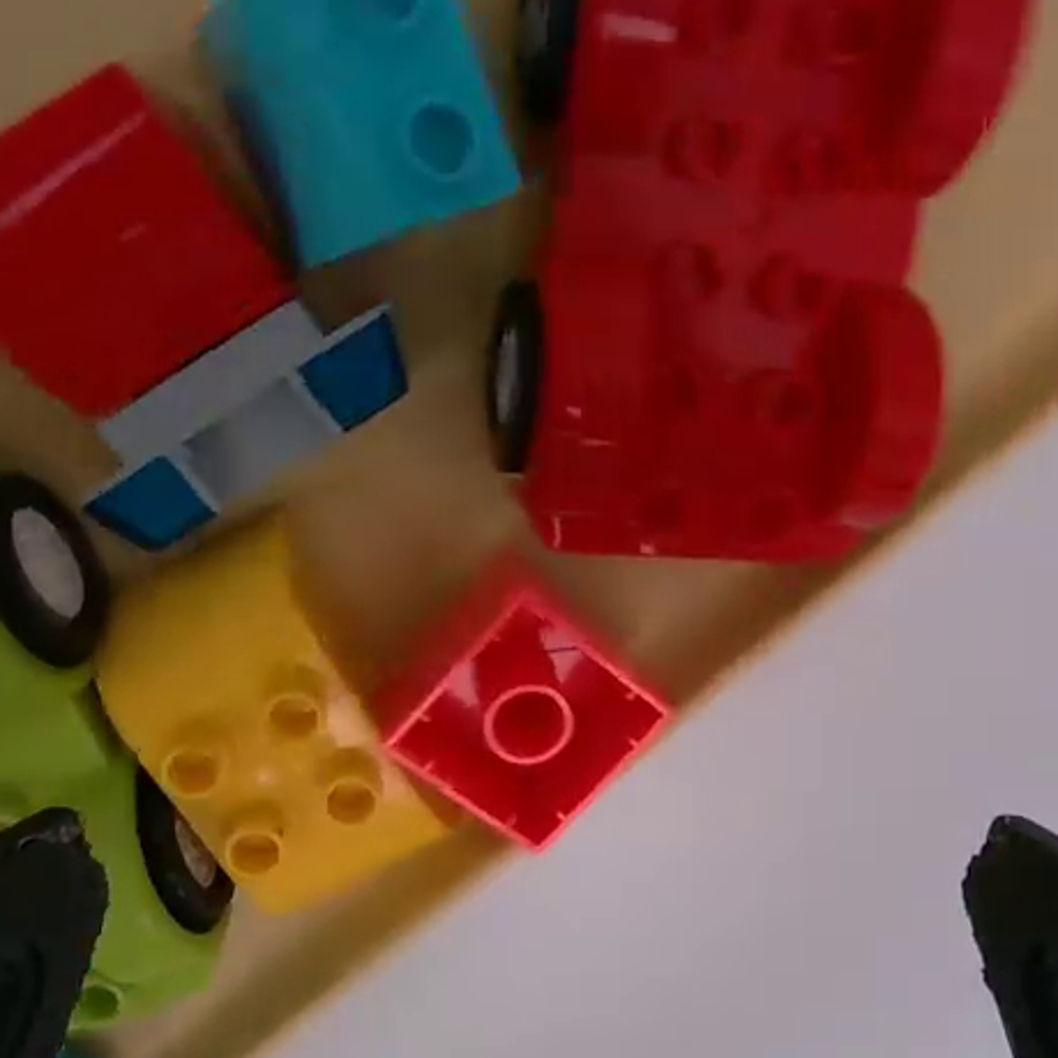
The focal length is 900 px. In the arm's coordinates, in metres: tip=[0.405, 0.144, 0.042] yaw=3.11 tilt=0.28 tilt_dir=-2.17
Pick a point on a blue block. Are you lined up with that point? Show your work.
Blue block: at (356, 91)
Spot straight below the gripper: (486, 700)
Gap right in the image ≈ -0.016 m
Gap up in the image ≈ 0.083 m
Image right, in the arm's axes = (cos(yaw), sin(yaw)) = (cos(3.11), sin(3.11)) = (-1.000, 0.032)
Image up, in the arm's axes = (-sin(yaw), cos(yaw)) = (-0.032, -1.000)
Move = gap right * image right + gap up * image up = -0.016 * (-1.000, 0.032) + 0.083 * (-0.032, -1.000) = (0.013, -0.084) m
Target = tip + move = (0.405, 0.144) + (0.013, -0.084) = (0.418, 0.060) m
Distance to move = sqrt(0.013^2 + (-0.084)^2) = 0.085 m
Lined up (within 0.02 m)? 0.085 >= 0.02, so no
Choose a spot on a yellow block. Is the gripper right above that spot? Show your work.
Yellow block: at (222, 690)
Spot straight below the gripper: (486, 700)
Gap right in the image ≈ -0.039 m
Gap up in the image ≈ 0.004 m
Image right, in the arm's axes = (cos(yaw), sin(yaw)) = (cos(3.11), sin(3.11)) = (-1.000, 0.032)
Image up, in the arm's axes = (-sin(yaw), cos(yaw)) = (-0.032, -1.000)
Move = gap right * image right + gap up * image up = -0.039 * (-1.000, 0.032) + 0.004 * (-0.032, -1.000) = (0.039, -0.005) m
Target = tip + move = (0.405, 0.144) + (0.039, -0.005) = (0.444, 0.139) m
Distance to move = sqrt(0.039^2 + (-0.005)^2) = 0.039 m
Lined up (within 0.02 m)? 0.039 >= 0.02, so no
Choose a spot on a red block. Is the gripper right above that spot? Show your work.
Red block: at (84, 240)
Spot straight below the gripper: (486, 700)
Gap right in the image ≈ -0.049 m
Gap up in the image ≈ 0.065 m
Image right, in the arm's axes = (cos(yaw), sin(yaw)) = (cos(3.11), sin(3.11)) = (-1.000, 0.032)
Image up, in the arm's axes = (-sin(yaw), cos(yaw)) = (-0.032, -1.000)
Move = gap right * image right + gap up * image up = -0.049 * (-1.000, 0.032) + 0.065 * (-0.032, -1.000) = (0.047, -0.067) m
Target = tip + move = (0.405, 0.144) + (0.047, -0.067) = (0.452, 0.077) m
Distance to move = sqrt(0.047^2 + (-0.067)^2) = 0.082 m
Lined up (within 0.02 m)? 0.082 >= 0.02, so no
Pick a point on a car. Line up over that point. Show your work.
Car: at (715, 369)
Spot straight below the gripper: (486, 700)
Gap right in the image ≈ 0.031 m
Gap up in the image ≈ 0.050 m
Image right, in the arm's axes = (cos(yaw), sin(yaw)) = (cos(3.11), sin(3.11)) = (-1.000, 0.032)
Image up, in the arm's axes = (-sin(yaw), cos(yaw)) = (-0.032, -1.000)
Move = gap right * image right + gap up * image up = 0.031 * (-1.000, 0.032) + 0.050 * (-0.032, -1.000) = (-0.033, -0.049) m
Target = tip + move = (0.405, 0.144) + (-0.033, -0.049) = (0.372, 0.095) m
Distance to move = sqrt((-0.033)^2 + (-0.049)^2) = 0.059 m
Already lined up (within 0.02 m)? 0.059 >= 0.02, so no
